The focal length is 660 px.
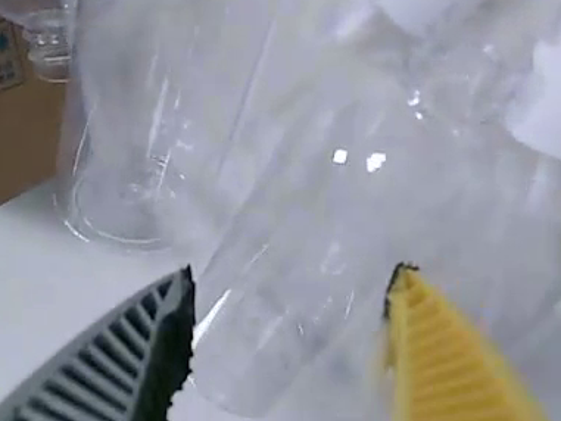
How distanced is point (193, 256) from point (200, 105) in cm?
5.6

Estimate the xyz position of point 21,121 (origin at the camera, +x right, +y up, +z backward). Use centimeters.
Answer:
(-7.8, 2.7, -19.7)

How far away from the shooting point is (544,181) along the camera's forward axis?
0.140m

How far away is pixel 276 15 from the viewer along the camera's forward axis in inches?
6.21

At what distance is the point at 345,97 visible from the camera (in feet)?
0.517

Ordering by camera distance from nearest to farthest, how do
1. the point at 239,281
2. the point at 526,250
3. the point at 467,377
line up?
the point at 467,377 → the point at 526,250 → the point at 239,281

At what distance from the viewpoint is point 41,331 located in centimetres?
31.2

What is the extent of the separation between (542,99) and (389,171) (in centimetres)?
4.1

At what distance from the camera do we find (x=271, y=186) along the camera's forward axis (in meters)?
0.183

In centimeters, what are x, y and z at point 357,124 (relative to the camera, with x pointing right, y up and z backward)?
(1.8, 2.1, -15.9)

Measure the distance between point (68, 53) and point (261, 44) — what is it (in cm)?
7.5

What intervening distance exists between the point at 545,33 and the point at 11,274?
25.5 cm

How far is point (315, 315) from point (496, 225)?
6.5cm

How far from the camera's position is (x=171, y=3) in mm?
174

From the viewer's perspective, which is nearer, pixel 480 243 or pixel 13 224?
pixel 480 243

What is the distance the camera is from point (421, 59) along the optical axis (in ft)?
0.469

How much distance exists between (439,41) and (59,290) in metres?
0.204

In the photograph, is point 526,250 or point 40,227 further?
point 40,227

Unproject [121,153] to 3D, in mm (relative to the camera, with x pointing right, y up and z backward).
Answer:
(-52, 18, -214)

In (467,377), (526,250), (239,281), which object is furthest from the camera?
(239,281)

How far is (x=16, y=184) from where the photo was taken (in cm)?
19.8

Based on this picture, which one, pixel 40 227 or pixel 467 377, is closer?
pixel 467 377

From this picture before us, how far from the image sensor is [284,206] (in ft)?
0.603
